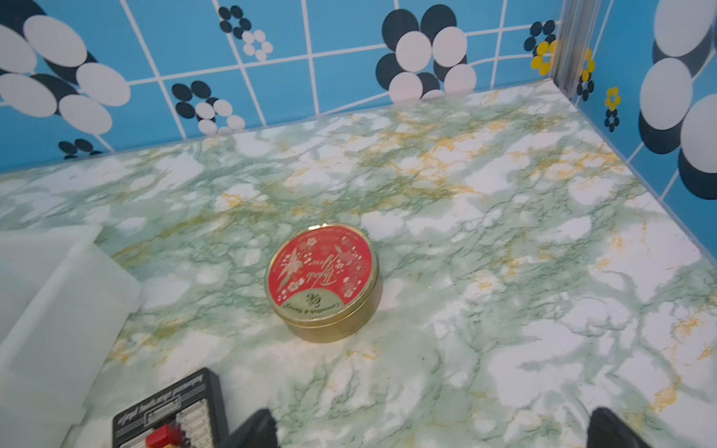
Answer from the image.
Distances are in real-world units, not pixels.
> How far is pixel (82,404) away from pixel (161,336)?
6.4 cm
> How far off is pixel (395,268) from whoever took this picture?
34.4 cm
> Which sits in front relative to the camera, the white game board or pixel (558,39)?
I can't tell, because I don't see any white game board.
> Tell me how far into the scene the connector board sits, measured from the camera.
26.7 cm
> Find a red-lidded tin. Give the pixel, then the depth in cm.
(323,280), 30.6 cm
